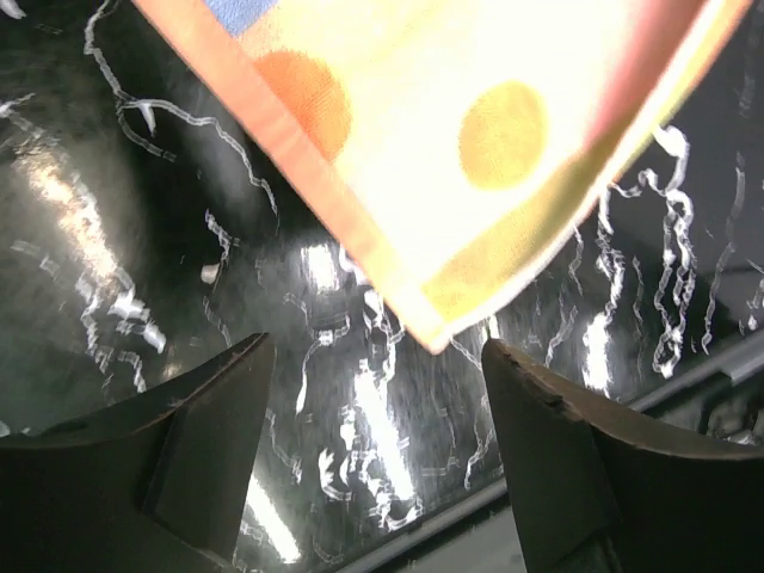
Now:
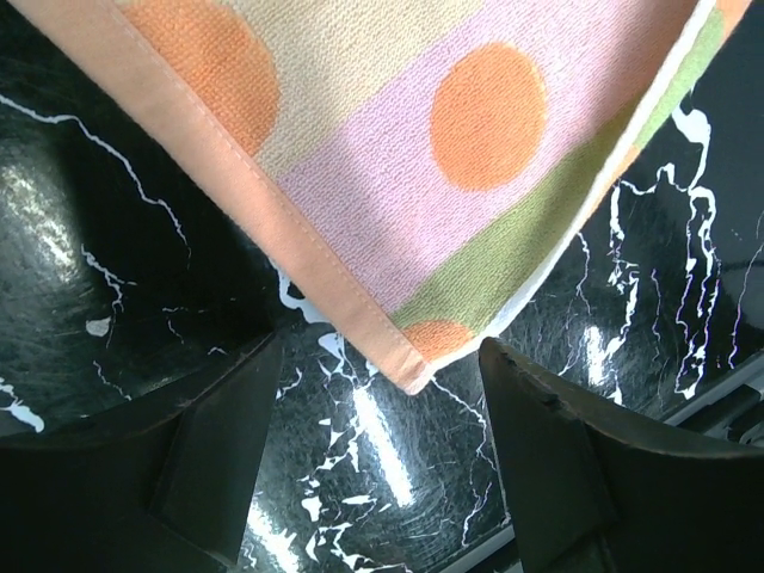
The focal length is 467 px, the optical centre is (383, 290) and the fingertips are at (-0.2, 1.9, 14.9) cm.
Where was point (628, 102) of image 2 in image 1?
[615, 123]
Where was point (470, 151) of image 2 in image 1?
[489, 162]
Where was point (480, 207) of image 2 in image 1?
[495, 204]
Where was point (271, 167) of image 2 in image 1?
[343, 172]
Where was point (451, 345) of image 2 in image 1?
[466, 310]
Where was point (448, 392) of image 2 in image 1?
[462, 351]
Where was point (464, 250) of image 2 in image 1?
[480, 236]
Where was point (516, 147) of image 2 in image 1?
[524, 159]
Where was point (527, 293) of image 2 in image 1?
[529, 271]
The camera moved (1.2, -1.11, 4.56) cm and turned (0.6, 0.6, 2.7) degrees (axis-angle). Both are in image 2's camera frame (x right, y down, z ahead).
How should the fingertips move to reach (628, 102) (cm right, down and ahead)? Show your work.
Match in image 1: (615, 123)
Lens distortion: small
With the camera's turn undone = (615, 123) rotated by (-0.6, -0.6, -2.7) degrees = (600, 119)
Parallax in x = 600 − 628 = -28 px
Pixels from centre = 600 − 383 = 217 px
Depth = (focal length × move right − pixels from centre × move ahead) ÷ parallax = (467 × 1.2 − 217 × 4.56) ÷ (-28) = (560.4 − 989.52) ÷ (-28) = -429.12 ÷ (-28) = 15.3 cm
Right of the camera ≈ 8.1 cm
Down from the camera ≈ -6.3 cm
From the fingertips = (right, down, depth) − fingertips = (8.1, -6.3, 15.3) − (-0.2, 1.9, 14.9) = (8.3, -8.2, 0.4) cm
Would the fingertips close on that exact spot? no
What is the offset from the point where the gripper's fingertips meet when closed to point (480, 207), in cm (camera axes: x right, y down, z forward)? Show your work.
Match in image 1: (495, 204)
Lens distortion: small
With the camera's turn undone = (495, 204) rotated by (-0.6, -0.6, -2.7) degrees = (486, 204)
Parallax in x = 486 − 480 = 6 px, too small to triangulate
Depth ≈ 15.3 cm
Right of the camera = (x − centre x) × depth ÷ focal length = (480 − 383) × 15.3 ÷ 467 = 3.2 cm
Down from the camera = (y − centre y) × depth ÷ focal length = (207 − 290) × 15.3 ÷ 467 = -2.7 cm
From the fingertips = (right, down, depth) − fingertips = (3.2, -2.7, 15.3) − (-0.2, 1.9, 14.9) = (3.4, -4.6, 0.4) cm
Would the fingertips close on that exact spot? no
